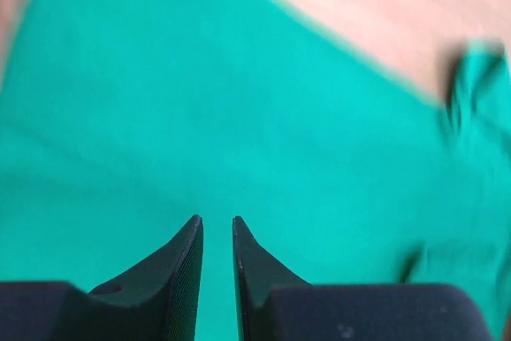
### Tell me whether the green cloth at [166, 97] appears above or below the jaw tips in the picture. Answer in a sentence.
In the picture, the green cloth at [166, 97] is above the jaw tips.

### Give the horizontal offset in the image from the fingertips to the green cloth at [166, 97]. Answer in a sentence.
The off-center distance of the green cloth from the gripper centerline is 4.1 cm to the left.

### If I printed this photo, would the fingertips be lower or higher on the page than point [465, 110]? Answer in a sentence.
In the photo, the fingertips appear lower than point [465, 110].

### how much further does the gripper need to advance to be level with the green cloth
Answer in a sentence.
Depth-wise, along the approach, the green cloth lies in front of the fingers by 13.2 cm.

